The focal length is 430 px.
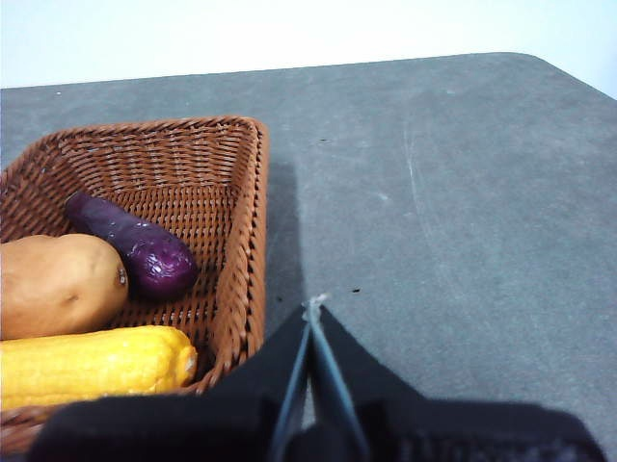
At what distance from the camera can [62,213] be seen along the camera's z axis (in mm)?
343

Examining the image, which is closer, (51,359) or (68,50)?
(51,359)

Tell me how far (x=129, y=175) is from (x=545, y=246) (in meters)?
0.348

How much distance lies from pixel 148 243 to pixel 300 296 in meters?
0.103

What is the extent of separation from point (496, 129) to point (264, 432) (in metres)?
0.493

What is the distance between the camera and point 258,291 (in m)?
0.213

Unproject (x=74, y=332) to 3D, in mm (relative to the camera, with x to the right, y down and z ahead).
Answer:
(-125, 53, 225)

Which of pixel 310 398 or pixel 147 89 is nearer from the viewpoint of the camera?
pixel 310 398

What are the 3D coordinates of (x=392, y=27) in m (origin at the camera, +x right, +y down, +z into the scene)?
(0.119, -0.314, 0.676)

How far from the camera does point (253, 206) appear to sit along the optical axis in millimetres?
273

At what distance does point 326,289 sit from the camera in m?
0.300

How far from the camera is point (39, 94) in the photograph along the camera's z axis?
635 mm

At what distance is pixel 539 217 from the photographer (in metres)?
0.356

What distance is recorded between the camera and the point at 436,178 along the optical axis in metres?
0.410

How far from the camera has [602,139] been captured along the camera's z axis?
0.457 metres

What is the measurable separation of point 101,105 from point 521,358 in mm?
587

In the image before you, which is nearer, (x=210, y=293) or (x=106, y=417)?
(x=106, y=417)

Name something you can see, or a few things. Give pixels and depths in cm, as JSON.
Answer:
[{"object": "basket", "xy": [246, 221], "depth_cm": 25.9}, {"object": "yellow corn cob", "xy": [92, 366], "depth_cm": 19.1}, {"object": "purple eggplant", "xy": [136, 245], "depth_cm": 25.8}, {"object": "orange-brown tuber", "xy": [53, 283], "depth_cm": 21.8}]
